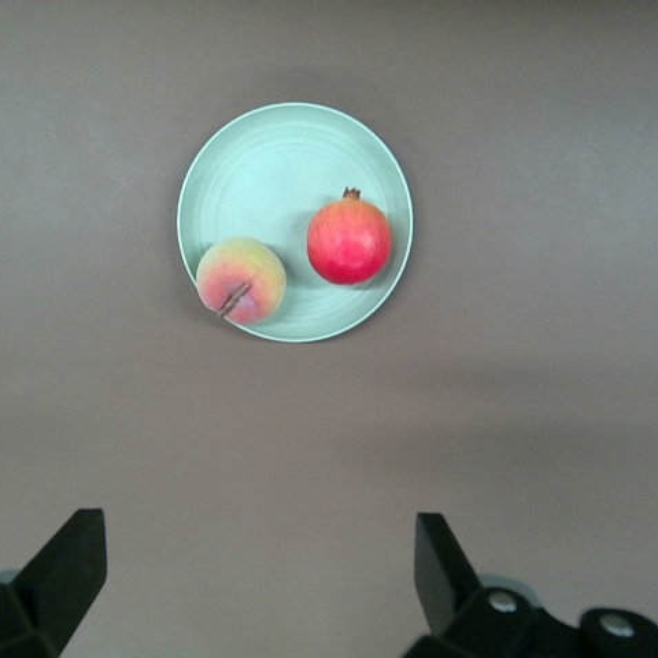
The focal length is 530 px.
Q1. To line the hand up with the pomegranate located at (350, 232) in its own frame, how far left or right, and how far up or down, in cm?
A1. 5.6 cm right and 11.0 cm up

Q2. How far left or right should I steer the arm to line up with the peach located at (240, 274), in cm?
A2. 3.9 cm left

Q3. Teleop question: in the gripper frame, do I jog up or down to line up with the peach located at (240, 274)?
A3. up

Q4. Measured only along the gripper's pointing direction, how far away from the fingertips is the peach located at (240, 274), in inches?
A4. 12.3 in

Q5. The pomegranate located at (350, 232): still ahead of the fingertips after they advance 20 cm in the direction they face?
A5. yes

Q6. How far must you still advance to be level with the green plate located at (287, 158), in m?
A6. 0.377 m

